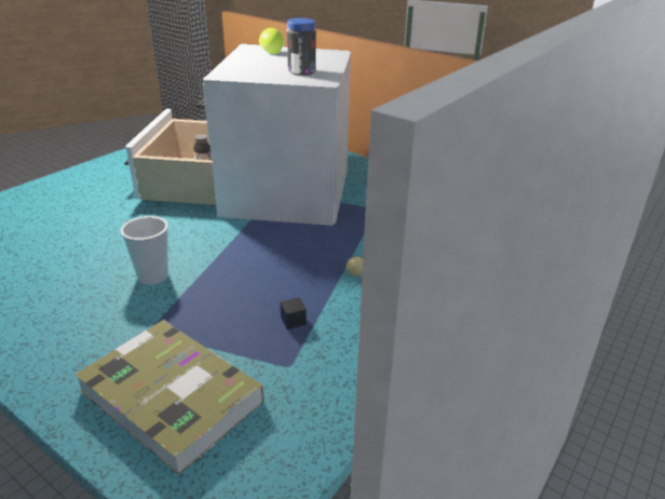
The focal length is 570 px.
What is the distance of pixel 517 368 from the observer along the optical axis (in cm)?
57.7

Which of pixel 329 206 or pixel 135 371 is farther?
pixel 329 206

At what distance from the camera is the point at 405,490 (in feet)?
1.242

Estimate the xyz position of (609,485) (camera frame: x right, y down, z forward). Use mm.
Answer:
(746, 635, 1529)

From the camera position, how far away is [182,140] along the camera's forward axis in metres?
1.522

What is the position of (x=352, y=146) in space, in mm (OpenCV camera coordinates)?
(59, -305, 1672)

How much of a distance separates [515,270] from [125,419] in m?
0.612

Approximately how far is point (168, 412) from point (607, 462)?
4.330ft

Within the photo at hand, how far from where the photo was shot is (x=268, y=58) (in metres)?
1.296

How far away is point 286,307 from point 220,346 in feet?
0.416

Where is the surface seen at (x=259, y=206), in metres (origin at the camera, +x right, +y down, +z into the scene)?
(-0.165, -0.097, 1.299)

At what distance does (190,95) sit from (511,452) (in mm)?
2333

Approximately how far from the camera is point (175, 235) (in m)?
1.255

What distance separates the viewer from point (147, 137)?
136.3 centimetres

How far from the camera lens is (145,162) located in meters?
1.302

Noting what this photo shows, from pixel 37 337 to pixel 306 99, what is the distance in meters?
0.652

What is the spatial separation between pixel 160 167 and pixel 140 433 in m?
0.683

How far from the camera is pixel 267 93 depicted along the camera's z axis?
3.778 feet

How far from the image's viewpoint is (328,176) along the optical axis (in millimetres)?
1237
